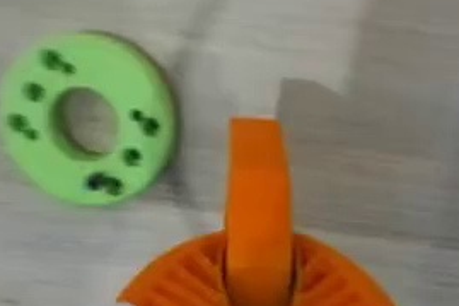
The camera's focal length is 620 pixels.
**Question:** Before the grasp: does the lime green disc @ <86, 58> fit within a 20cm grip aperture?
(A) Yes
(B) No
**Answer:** (A)

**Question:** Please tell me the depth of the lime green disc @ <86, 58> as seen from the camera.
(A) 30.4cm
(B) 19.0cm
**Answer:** (A)

